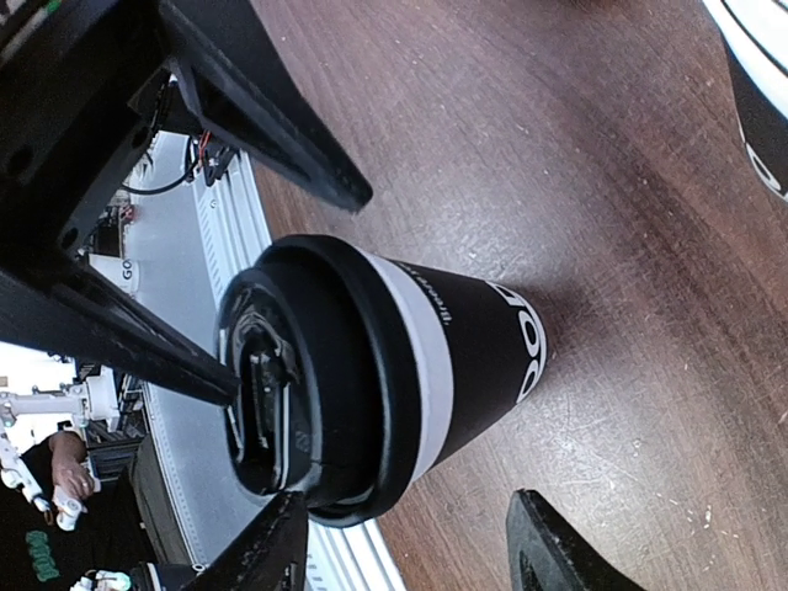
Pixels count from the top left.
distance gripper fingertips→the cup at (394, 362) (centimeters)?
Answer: 3.9
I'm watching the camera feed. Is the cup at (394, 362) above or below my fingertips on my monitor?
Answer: above
